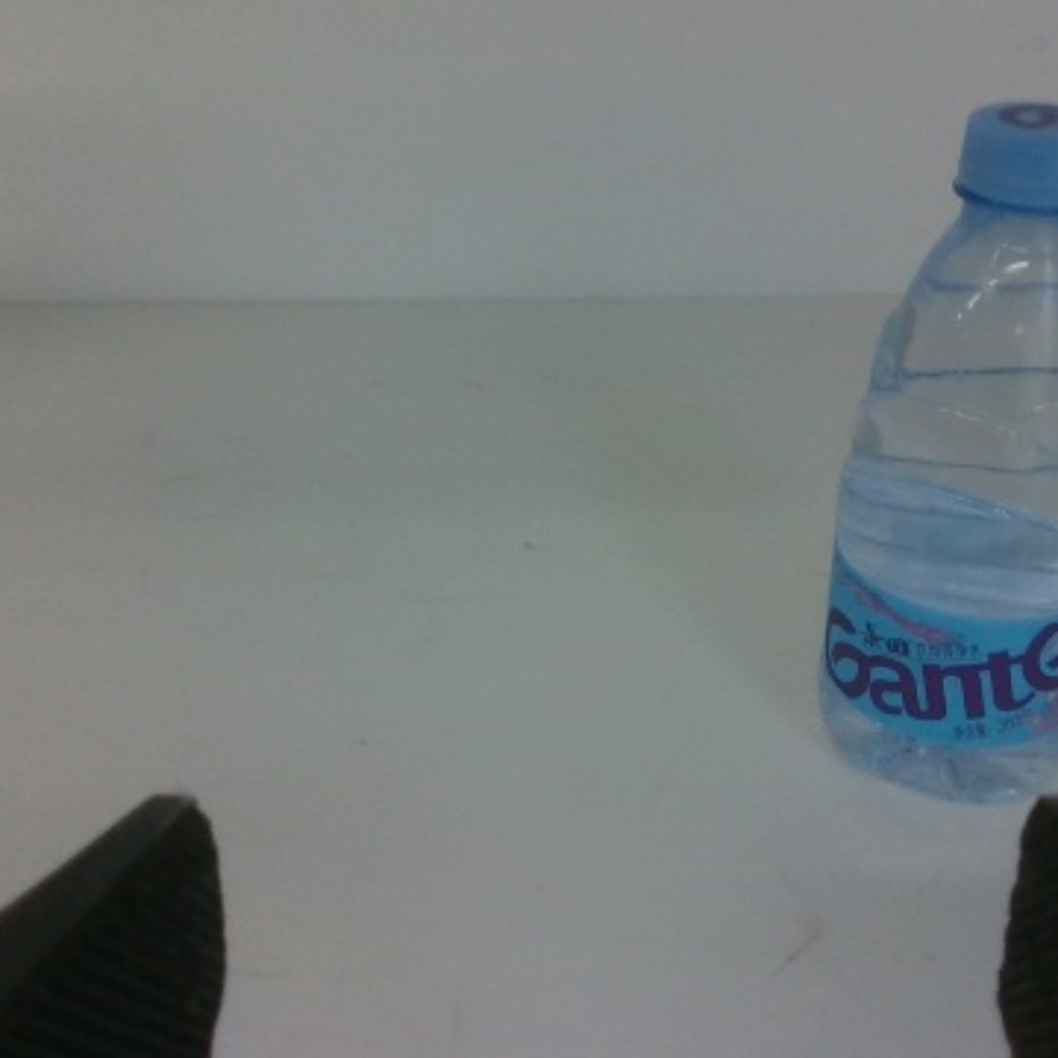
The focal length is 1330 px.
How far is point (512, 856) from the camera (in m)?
0.328
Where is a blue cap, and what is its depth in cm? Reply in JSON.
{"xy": [1041, 148], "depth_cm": 25.9}
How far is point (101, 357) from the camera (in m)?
0.583
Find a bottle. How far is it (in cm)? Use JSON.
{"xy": [997, 412], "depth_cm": 28.6}
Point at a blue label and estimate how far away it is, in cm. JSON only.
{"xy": [965, 680], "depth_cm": 31.3}
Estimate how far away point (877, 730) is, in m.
0.335
